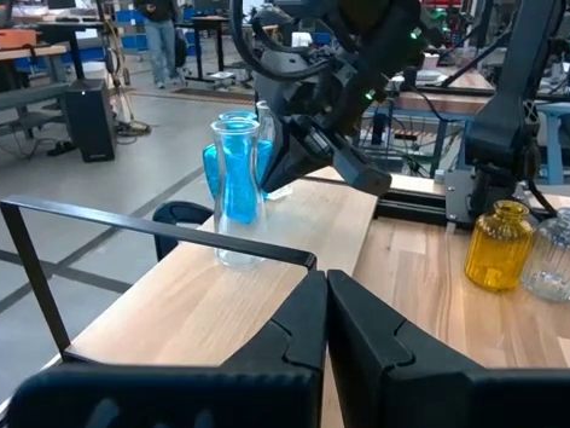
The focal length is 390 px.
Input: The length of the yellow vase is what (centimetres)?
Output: 10.5 centimetres
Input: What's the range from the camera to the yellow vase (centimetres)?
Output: 43.6 centimetres
